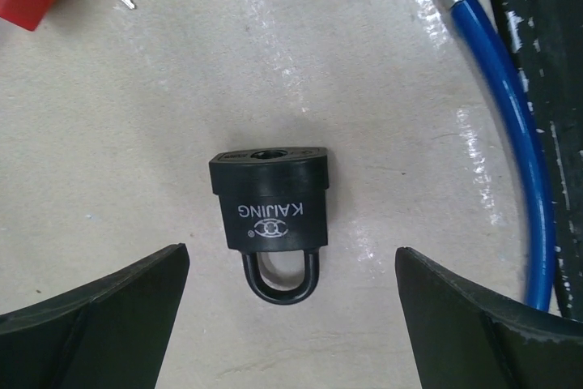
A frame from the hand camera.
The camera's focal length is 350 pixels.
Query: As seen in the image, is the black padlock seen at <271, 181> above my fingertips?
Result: yes
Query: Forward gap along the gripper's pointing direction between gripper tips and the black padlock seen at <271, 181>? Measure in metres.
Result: 0.031 metres
